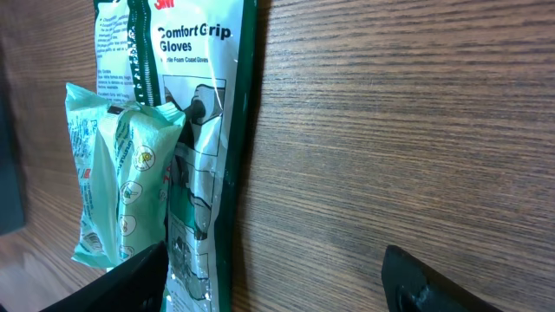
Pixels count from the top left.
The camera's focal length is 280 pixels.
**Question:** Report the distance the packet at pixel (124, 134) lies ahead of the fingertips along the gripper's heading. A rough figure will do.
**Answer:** about 6 cm

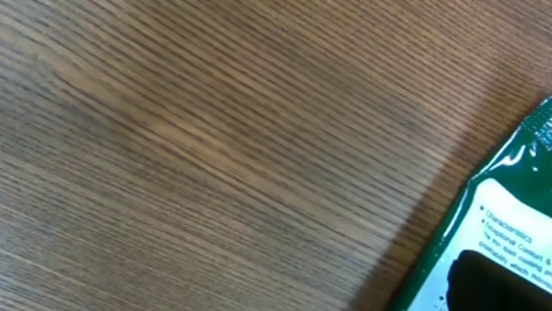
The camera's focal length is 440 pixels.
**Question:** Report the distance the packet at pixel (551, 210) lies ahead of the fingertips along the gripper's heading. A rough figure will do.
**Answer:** about 7 cm

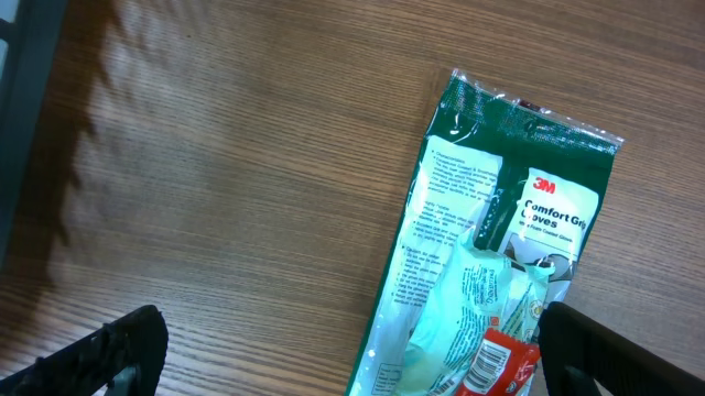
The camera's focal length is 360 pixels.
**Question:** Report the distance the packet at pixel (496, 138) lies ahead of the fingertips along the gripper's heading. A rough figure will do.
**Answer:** about 17 cm

